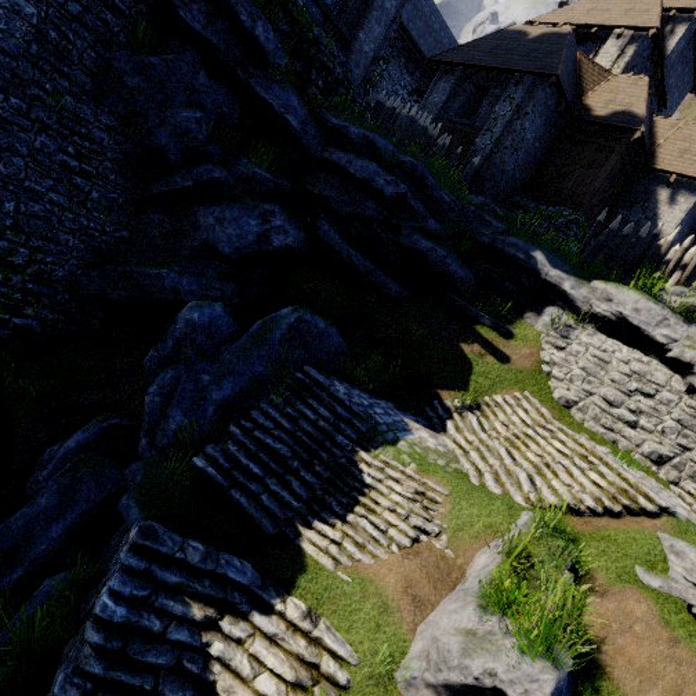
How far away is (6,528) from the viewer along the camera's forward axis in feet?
27.2

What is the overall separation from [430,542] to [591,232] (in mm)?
14057

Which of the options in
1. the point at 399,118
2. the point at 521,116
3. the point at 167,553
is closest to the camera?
the point at 167,553

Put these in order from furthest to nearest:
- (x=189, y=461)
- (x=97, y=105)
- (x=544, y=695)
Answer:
(x=97, y=105)
(x=189, y=461)
(x=544, y=695)

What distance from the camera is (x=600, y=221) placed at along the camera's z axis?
56.5 ft

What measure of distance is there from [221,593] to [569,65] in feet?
81.9

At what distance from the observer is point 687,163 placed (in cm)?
2197

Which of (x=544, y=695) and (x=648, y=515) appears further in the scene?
(x=648, y=515)

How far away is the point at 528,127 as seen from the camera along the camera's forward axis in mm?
20990

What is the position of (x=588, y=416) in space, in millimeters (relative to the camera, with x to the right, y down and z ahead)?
(7285, 2159, 14068)

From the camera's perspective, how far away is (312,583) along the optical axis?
23.8 feet

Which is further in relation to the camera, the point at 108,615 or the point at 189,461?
the point at 189,461

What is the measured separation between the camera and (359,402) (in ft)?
36.9

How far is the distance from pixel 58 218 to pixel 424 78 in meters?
31.8

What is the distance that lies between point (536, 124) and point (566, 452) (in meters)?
16.2

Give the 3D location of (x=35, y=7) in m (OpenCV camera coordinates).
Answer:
(-7.70, -8.29, 10.85)

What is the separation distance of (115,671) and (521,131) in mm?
23172

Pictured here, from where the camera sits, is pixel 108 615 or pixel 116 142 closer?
pixel 108 615

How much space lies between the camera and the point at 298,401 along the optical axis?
34.2 feet

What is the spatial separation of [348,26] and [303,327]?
38.2ft

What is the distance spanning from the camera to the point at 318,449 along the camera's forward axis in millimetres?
9575

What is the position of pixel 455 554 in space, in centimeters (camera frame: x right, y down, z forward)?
(199, 392, 827)

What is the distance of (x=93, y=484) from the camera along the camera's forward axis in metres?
9.36
